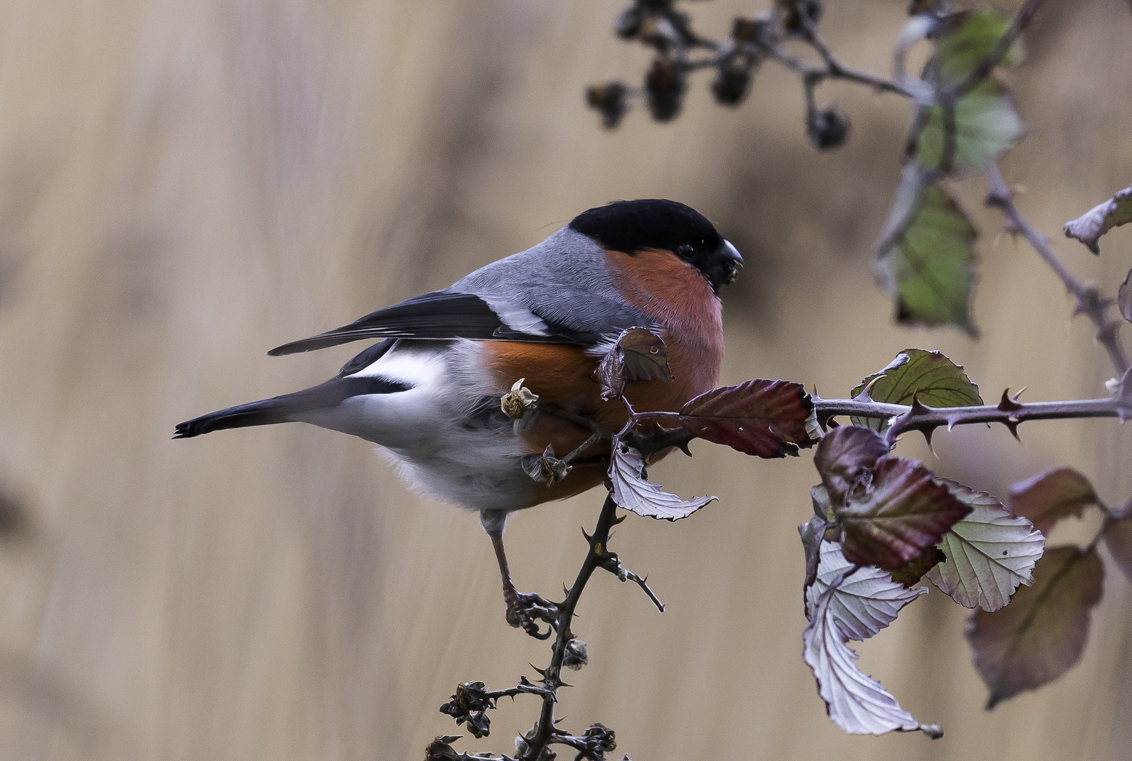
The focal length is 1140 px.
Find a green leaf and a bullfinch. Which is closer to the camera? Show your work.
Green leaf: pixel (928, 255), depth ≈ 25.3 cm
Bullfinch: pixel (532, 349), depth ≈ 30.2 cm
Depths: 25.3 < 30.2
Closer to the camera: green leaf
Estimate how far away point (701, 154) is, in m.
0.407
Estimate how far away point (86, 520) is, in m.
0.387
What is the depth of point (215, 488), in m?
0.387
